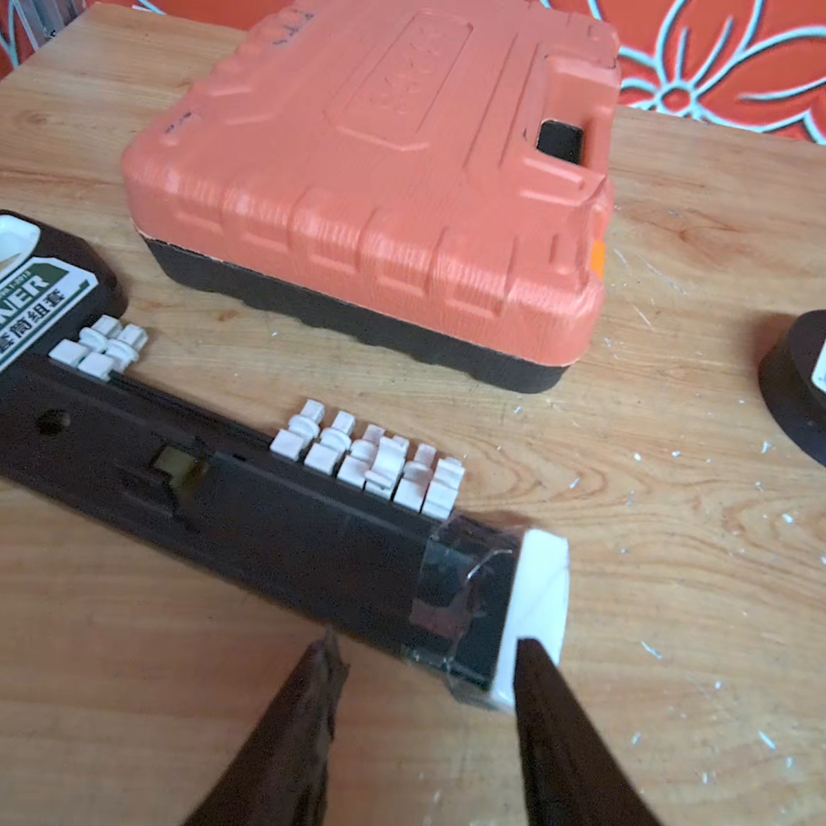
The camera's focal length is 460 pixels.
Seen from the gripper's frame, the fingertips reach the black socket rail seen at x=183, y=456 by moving 7.8 cm to the left, 0.4 cm up and 6.7 cm forward.
